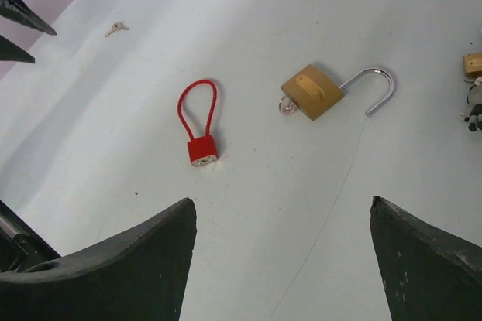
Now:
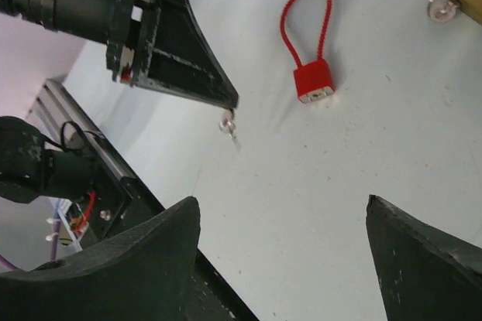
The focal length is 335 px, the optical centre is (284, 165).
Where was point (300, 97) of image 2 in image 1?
[192, 162]
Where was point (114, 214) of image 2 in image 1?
[5, 270]
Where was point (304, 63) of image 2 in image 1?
[195, 137]
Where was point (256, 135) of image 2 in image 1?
[155, 192]
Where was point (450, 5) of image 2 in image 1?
[292, 104]
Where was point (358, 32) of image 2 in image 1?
[235, 117]
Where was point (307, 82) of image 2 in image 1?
[197, 151]
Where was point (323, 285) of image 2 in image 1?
[209, 304]
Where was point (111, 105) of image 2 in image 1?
[6, 166]
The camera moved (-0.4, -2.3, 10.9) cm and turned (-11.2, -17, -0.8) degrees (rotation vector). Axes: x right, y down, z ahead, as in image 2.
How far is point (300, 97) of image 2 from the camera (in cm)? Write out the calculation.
In image 1: (192, 162)
Lens distortion: small
Corrected for the turn = (192, 162) rotated by (11.2, 17, 0.8) degrees = (294, 96)
Disparity in x = 294 - 300 = -6 px, too small to triangulate
Depth by eye ~ 30.9 cm
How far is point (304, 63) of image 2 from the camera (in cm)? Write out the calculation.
In image 1: (195, 137)
Lens distortion: small
Corrected for the turn = (195, 137) rotated by (11.2, 17, 0.8) degrees = (296, 70)
Disparity in x = 296 - 304 = -8 px, too small to triangulate
Depth by eye ~ 34.0 cm
